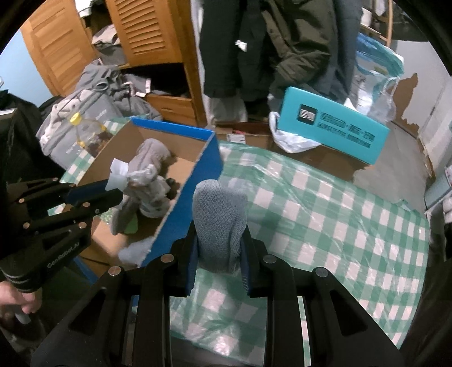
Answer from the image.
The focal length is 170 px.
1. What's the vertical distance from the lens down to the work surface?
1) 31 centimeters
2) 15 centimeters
1)
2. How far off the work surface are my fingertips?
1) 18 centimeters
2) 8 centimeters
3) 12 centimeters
1)
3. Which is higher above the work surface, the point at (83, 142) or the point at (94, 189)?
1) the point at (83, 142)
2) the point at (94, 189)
2)
